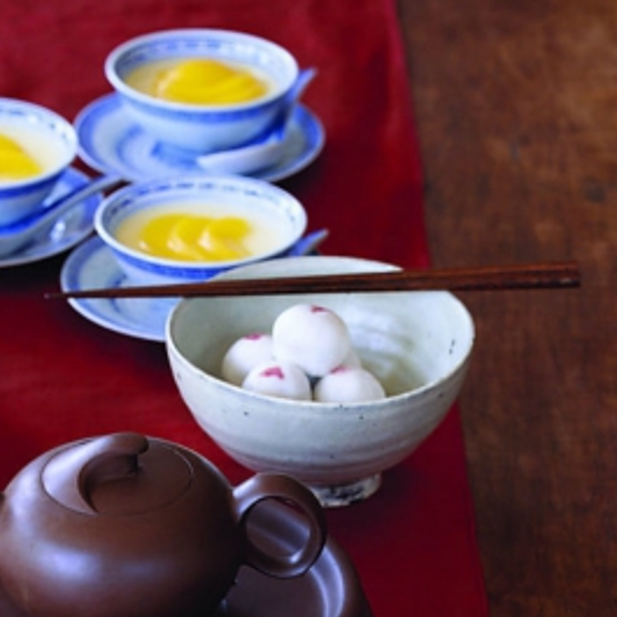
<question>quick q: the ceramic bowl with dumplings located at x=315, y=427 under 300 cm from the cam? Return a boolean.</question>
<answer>True</answer>
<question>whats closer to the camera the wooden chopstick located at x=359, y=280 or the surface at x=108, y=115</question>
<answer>wooden chopstick located at x=359, y=280</answer>
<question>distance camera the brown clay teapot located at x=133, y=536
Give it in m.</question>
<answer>0.996</answer>
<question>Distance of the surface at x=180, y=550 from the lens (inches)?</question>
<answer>39.4</answer>
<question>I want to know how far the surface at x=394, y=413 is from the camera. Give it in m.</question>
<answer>1.135</answer>
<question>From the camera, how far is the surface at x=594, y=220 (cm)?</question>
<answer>151.4</answer>
